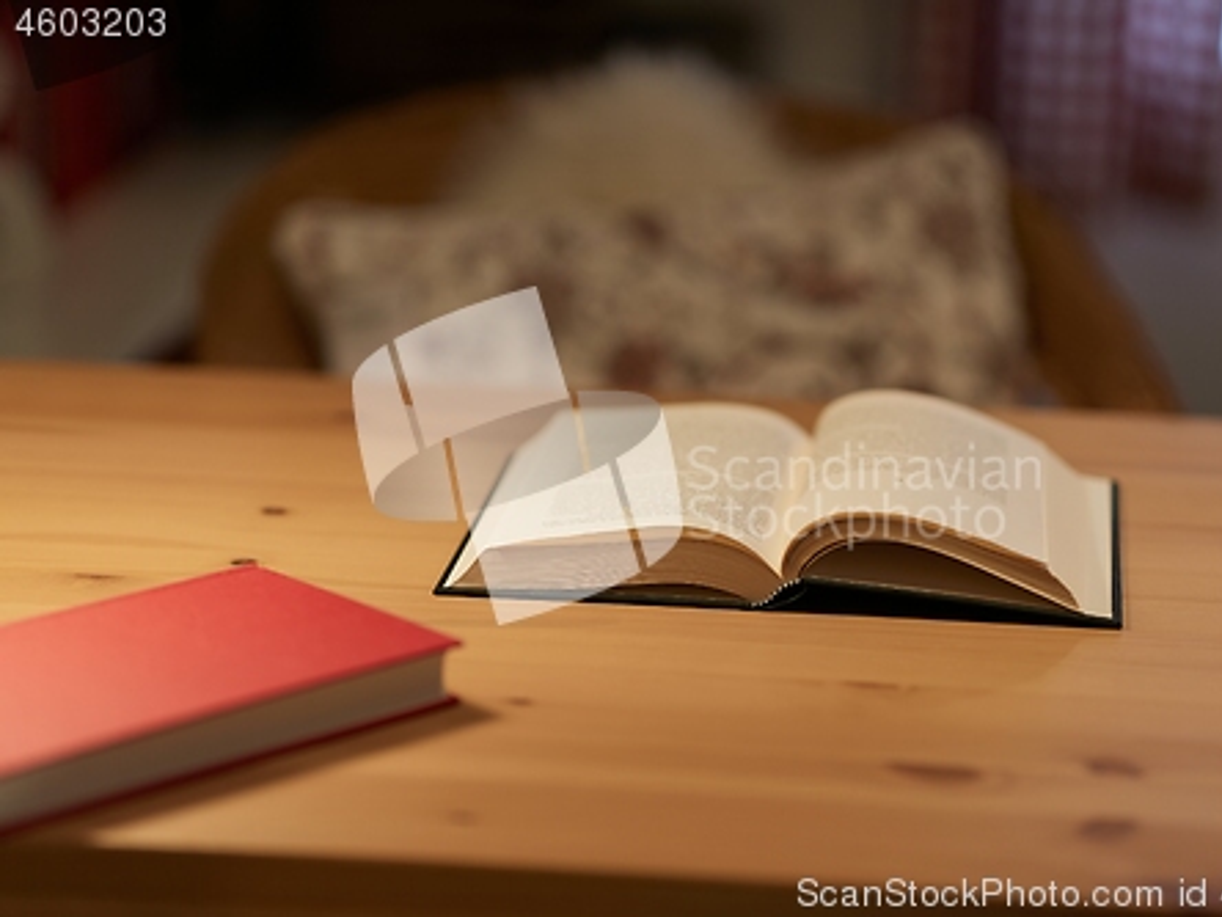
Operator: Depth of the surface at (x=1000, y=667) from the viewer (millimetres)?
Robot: 961 mm.
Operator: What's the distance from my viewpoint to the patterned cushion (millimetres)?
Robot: 1722 mm.
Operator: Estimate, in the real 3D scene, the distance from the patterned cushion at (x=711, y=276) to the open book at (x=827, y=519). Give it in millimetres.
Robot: 749 mm.
